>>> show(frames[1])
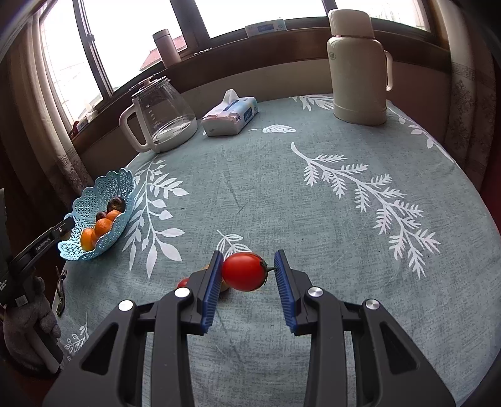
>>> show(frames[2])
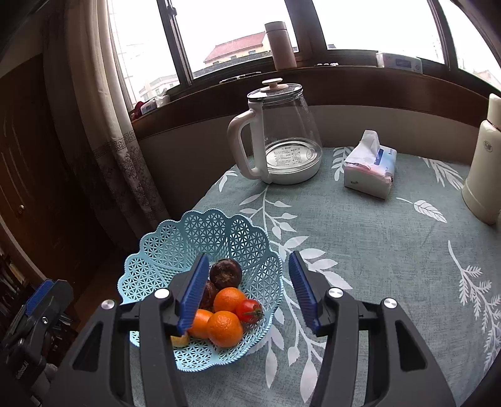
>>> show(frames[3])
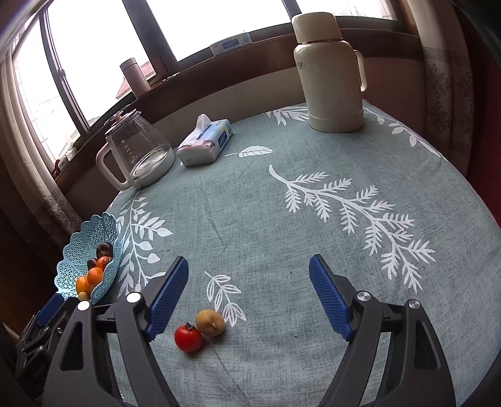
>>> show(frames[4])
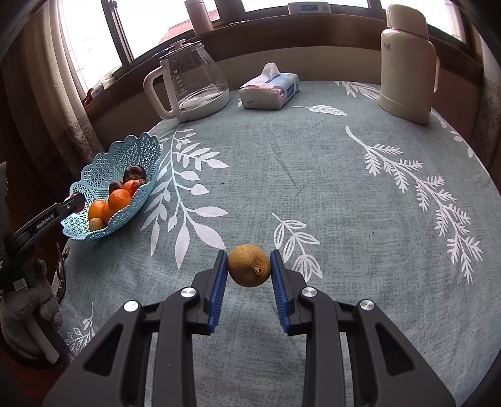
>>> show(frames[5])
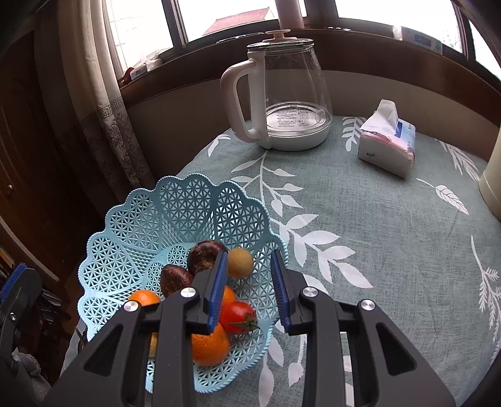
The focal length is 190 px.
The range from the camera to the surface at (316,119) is 11.4 inches.
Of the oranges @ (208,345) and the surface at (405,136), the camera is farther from the surface at (405,136).
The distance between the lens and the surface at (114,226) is 7.5 inches.
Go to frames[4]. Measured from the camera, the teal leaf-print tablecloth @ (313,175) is 8.3 inches away.
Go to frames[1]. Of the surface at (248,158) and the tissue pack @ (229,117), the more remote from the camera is the tissue pack @ (229,117).
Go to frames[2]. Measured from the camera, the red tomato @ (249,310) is 6.9 inches away.
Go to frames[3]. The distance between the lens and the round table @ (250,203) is 10.6 inches.
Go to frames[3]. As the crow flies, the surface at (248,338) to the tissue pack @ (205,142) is 14.2 inches.
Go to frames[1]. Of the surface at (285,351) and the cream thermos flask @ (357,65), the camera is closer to the surface at (285,351).
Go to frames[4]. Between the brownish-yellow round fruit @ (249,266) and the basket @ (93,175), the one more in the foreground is the brownish-yellow round fruit.
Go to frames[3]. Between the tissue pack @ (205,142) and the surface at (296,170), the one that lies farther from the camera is the tissue pack @ (205,142).
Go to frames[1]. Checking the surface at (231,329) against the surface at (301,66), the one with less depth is the surface at (231,329).
